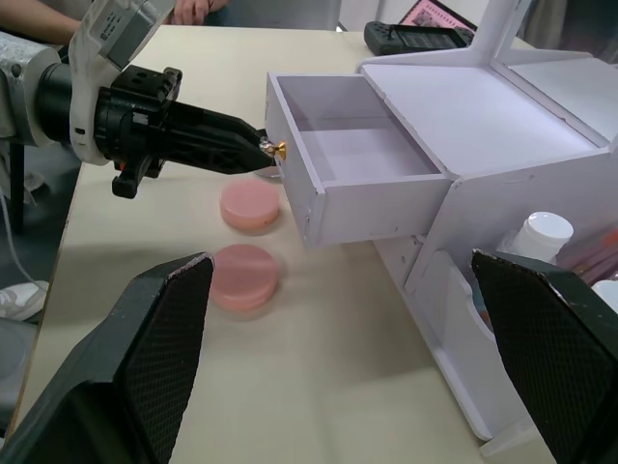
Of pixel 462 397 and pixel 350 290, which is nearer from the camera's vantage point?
pixel 462 397

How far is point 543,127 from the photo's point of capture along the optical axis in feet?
0.877

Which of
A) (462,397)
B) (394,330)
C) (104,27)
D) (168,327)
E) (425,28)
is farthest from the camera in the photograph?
(425,28)

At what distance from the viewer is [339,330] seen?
272mm

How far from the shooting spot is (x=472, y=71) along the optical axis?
0.331 m

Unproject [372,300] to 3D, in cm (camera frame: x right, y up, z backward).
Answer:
(4.6, -5.4, -29.3)

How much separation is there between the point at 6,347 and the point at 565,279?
465 millimetres

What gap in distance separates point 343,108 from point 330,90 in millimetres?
20

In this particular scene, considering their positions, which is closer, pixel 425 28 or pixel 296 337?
pixel 296 337

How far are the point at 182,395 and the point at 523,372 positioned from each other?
0.072 metres

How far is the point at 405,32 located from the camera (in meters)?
0.676

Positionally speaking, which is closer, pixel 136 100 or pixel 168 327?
pixel 168 327

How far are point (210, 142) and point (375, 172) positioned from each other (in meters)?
0.117

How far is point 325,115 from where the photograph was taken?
0.315 m

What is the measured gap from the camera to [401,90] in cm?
28.7

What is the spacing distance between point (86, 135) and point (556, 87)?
13.86 inches

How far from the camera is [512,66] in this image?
0.347 metres

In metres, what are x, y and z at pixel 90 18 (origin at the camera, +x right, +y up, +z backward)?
(-0.115, 0.108, -0.191)

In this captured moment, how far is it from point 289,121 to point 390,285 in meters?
0.151

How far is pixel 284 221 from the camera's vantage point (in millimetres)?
345

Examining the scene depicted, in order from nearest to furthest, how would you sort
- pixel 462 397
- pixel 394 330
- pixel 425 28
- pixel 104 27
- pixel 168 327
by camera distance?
pixel 168 327
pixel 104 27
pixel 462 397
pixel 394 330
pixel 425 28

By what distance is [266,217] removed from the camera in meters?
0.334

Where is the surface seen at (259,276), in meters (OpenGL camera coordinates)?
(-0.041, -0.036, -0.290)
